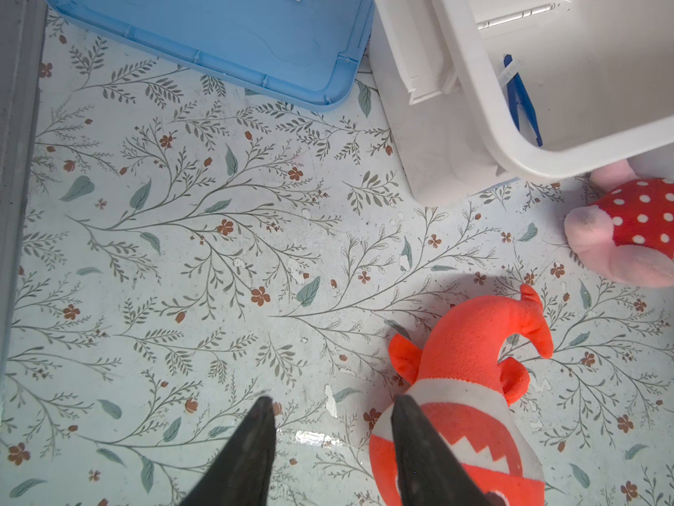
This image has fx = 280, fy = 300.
**i need the depth for point (29, 257)
Report lengths in centimeters. Answer in JSON.**
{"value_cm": 27.9}

**Distance of point (659, 344) from the lens? Report lengths in centimeters. Answer in JSON.**
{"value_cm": 32.2}

**At what distance from the camera does point (160, 305) appear? Report lengths in centimeters. Answer in JSON.**
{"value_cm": 28.4}

**What's the distance to point (282, 232) from the camera position? Report lengths in centimeters. Answer in JSON.**
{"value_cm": 30.0}

**I'd like the distance from the camera to point (186, 184). Report lengths in centimeters. Answer in JSON.**
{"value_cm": 29.7}

**Can you measure point (565, 472) to point (71, 136)? Report lengths in centimeters. Answer in JSON.**
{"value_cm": 61.2}

